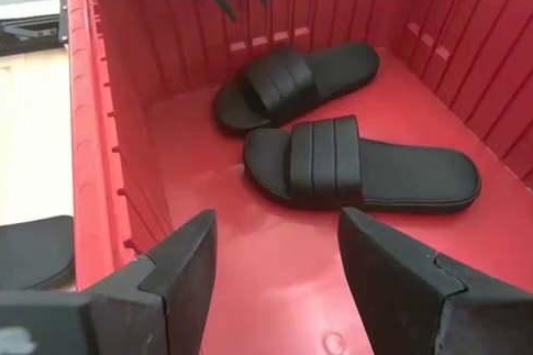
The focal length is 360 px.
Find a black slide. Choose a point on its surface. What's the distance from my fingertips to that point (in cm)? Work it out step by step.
Where the fingertips would meet: at (280, 220), depth ≈ 10.9 cm
Black slide: at (321, 168), depth ≈ 36.9 cm
Forward = object depth − fingertip depth = 36.9 − 10.9 = 26.0 cm
Right of the fingertips ≈ 6.7 cm
Down from the fingertips ≈ -0.9 cm
Straight-line distance = √(forward² + right² + down²) = √(26.0² + 6.7² + (-0.9)²) = 26.9 cm
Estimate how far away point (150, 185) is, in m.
0.307
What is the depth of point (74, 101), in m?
0.229
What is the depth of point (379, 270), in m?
0.080
